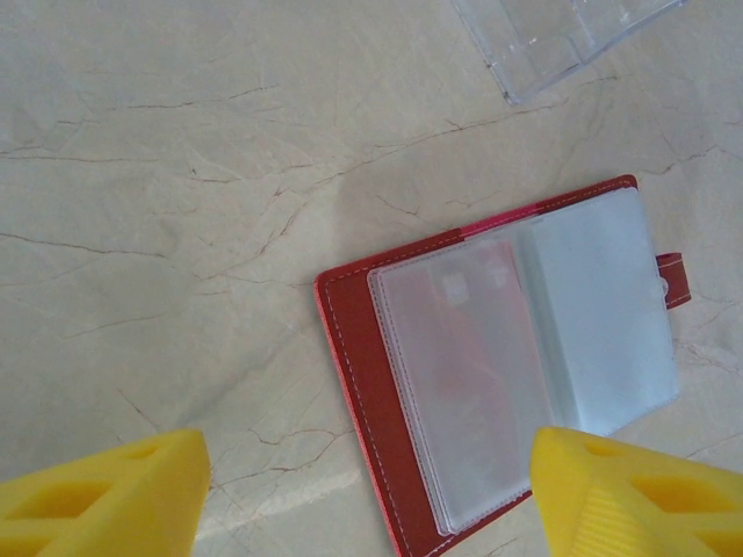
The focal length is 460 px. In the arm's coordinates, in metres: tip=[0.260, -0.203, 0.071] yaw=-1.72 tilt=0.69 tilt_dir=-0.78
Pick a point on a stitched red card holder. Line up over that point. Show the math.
Stitched red card holder: at (413, 476)
Spot straight below the gripper: (290, 407)
Error right in the image ~ 0.040 m
Error up in the image ~ -0.024 m
Image right, in the arm's axes = (cos(yaw), sin(yaw)) = (cos(-1.72), sin(-1.72)) = (-0.149, -0.989)
Image up, in the arm's axes = (-sin(yaw), cos(yaw)) = (0.989, -0.149)
Move = error right * image right + error up * image up = 0.040 * (-0.149, -0.989) + (-0.024) * (0.989, -0.149) = (-0.030, -0.036) m
New position = tip + move = (0.260, -0.203) + (-0.030, -0.036) = (0.230, -0.239) m
Length of the move = sqrt((-0.030)**2 + (-0.036)**2) = 0.047 m
Already lined up (within 0.02 m)? 0.047 >= 0.02, so no
